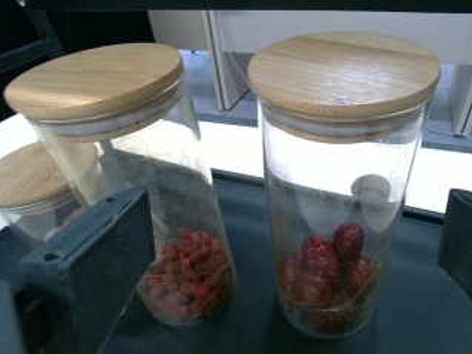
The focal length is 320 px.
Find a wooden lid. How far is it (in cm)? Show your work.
Position in the image: (96, 82)
Endpoints: (7, 102), (180, 64)
Size in pixels = √((180 - 7)² + (102 - 64)²) = 177 px
Actual size ≈ 6.3 cm
Depth = focal length · actual size / size in pixels = 320 · 6.3 / 177 = 11.4 cm
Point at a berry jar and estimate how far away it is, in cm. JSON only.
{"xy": [21, 186], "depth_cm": 19.3}
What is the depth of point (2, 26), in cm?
100.5
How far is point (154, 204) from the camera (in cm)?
14.4
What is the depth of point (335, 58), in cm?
12.1
